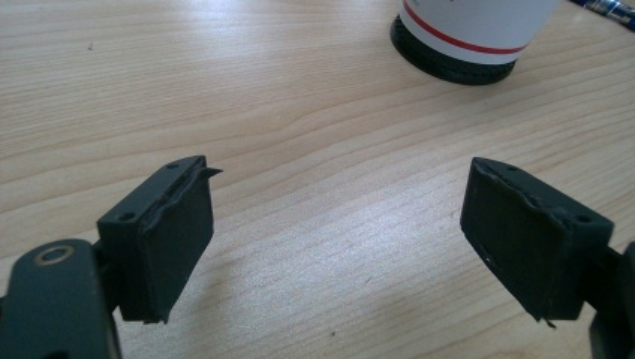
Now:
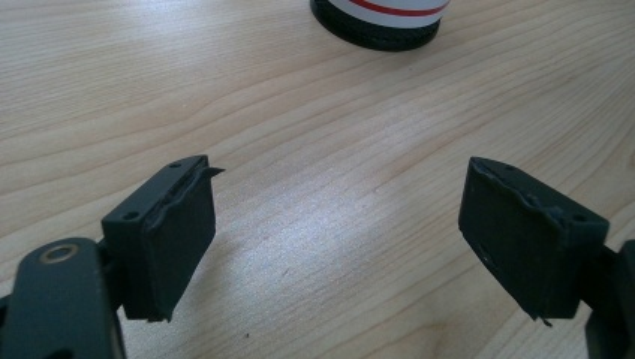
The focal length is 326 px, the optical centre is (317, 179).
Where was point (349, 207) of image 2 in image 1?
[428, 227]
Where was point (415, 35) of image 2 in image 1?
[492, 71]
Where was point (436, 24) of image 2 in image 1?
[513, 63]
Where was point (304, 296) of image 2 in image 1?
[386, 306]
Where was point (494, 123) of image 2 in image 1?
[571, 162]
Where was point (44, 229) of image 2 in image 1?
hidden
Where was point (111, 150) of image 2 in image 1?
[215, 150]
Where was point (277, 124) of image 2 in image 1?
[361, 143]
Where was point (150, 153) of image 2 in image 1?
[248, 157]
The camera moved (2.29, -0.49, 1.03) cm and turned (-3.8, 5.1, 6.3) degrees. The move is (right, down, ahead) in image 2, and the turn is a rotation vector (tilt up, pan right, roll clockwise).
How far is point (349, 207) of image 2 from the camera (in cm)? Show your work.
In image 1: (428, 227)
Lens distortion: small
With the camera's turn undone = (428, 227) rotated by (3.8, -5.1, -6.3) degrees = (399, 194)
Disparity in x = 399 − 349 = 50 px
Pixels from centre = 399 − 317 = 82 px
Depth = (focal length × move right − pixels from centre × move ahead) ÷ disparity = (326 × 2.29 − 82 × 1.03) ÷ 50 = (746.54 − 84.46) ÷ 50 = 662.08 ÷ 50 = 13.2 cm
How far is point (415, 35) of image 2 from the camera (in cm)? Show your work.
In image 1: (492, 71)
Lens distortion: small
With the camera's turn undone = (492, 71) rotated by (3.8, -5.1, -6.3) degrees = (447, 35)
Disparity in x = 447 − 415 = 32 px
Pixels from centre = 447 − 317 = 130 px
Depth = (focal length × move right − pixels from centre × move ahead) ÷ disparity = (326 × 2.29 − 130 × 1.03) ÷ 32 = (746.54 − 133.9) ÷ 32 = 612.64 ÷ 32 = 19.1 cm
